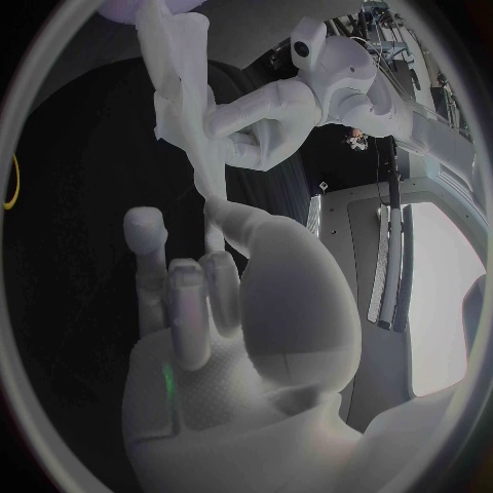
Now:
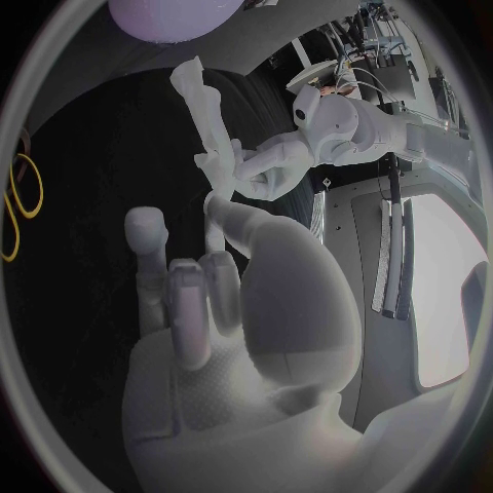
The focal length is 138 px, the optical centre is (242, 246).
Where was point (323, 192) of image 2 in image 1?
[319, 196]
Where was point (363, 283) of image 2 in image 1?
[358, 290]
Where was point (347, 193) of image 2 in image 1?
[344, 198]
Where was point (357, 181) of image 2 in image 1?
[354, 186]
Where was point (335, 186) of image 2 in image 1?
[332, 190]
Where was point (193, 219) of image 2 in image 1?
[180, 210]
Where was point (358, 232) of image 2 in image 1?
[354, 237]
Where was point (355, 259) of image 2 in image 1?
[351, 264]
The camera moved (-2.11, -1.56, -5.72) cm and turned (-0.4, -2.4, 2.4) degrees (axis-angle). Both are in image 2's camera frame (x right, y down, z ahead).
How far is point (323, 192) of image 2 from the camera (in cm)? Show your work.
Same point in image 1: (319, 196)
Lens distortion: too large to triangulate
Depth by eye ≈ 246.0 cm
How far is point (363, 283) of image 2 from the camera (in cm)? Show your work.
Same point in image 1: (358, 290)
Lens distortion: too large to triangulate
Depth by eye ≈ 114.6 cm
